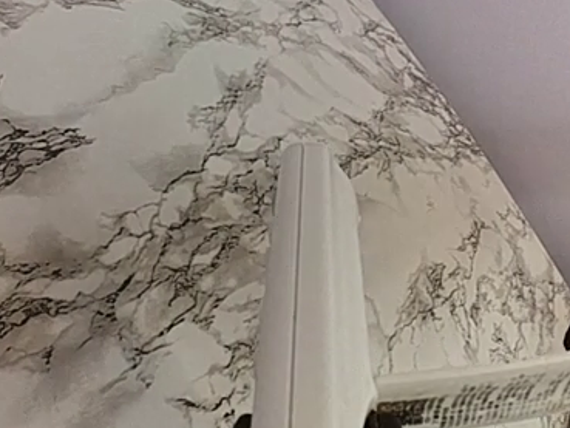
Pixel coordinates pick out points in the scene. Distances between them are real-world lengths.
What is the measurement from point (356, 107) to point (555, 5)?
0.376 meters

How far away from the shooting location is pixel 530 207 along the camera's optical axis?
0.687 meters

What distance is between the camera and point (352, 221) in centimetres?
12.4

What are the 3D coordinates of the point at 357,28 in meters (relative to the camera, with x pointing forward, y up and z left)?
(0.597, 0.223, -0.087)

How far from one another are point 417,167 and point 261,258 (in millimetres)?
261

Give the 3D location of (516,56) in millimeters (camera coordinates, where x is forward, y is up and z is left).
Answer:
(654, 216, -323)

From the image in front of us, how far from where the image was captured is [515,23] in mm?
644

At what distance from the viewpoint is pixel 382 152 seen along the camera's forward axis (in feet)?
1.514

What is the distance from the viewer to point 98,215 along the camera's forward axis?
234 mm

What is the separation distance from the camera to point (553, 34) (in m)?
0.617

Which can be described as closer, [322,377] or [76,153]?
[322,377]

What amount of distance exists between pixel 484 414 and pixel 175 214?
197 millimetres

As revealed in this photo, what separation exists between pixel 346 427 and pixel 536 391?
2.11 inches

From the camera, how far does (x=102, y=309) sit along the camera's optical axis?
21.2 cm

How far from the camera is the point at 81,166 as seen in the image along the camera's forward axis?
9.46 inches

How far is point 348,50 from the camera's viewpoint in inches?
21.20

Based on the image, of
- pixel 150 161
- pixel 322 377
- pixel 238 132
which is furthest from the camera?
pixel 238 132

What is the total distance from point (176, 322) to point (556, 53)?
24.79 inches

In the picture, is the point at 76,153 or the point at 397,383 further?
the point at 76,153

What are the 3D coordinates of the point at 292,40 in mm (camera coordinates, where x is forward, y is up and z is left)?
(461, 158, -6)

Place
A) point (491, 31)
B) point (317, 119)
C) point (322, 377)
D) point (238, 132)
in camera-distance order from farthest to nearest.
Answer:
point (491, 31), point (317, 119), point (238, 132), point (322, 377)

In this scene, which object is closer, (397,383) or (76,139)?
(397,383)

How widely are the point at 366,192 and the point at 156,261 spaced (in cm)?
21.0
